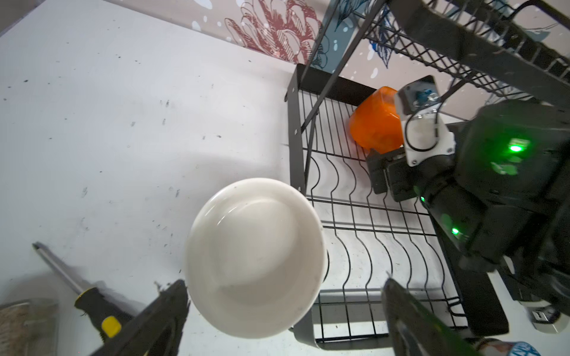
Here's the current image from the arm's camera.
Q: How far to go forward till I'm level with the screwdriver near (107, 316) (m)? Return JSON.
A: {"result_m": 0.05}
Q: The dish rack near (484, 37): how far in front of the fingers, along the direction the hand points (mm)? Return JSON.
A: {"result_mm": 111}
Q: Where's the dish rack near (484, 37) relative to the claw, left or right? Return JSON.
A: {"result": "right"}
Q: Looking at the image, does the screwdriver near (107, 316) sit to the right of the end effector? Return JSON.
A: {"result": false}
